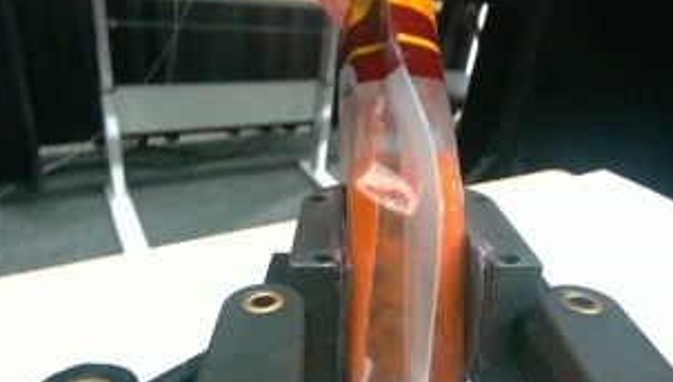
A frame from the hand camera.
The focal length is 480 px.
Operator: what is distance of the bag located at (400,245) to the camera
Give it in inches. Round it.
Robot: ~3 inches
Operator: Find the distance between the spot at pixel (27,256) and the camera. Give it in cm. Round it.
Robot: ~132 centimeters
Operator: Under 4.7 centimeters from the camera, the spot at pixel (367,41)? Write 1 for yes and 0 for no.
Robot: 0
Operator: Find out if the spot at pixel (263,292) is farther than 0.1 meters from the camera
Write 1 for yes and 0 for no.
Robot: 0
